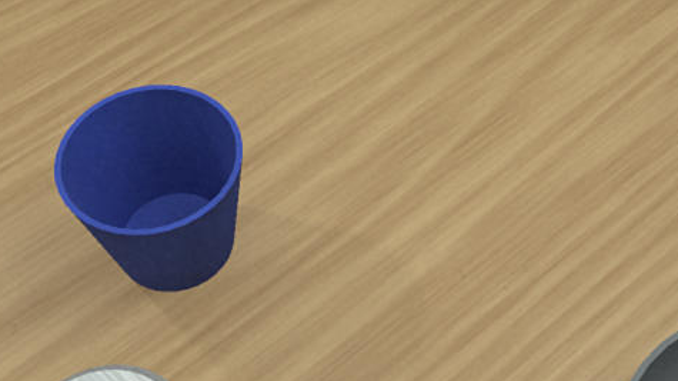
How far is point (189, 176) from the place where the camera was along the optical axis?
565mm

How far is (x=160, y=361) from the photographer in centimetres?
52.3

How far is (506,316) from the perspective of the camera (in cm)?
52.9

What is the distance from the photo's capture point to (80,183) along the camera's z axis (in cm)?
51.8

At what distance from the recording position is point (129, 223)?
0.566m

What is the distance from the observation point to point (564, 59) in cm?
62.7

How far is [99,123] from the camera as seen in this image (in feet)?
1.716

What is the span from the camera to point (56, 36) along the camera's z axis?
65.3 centimetres
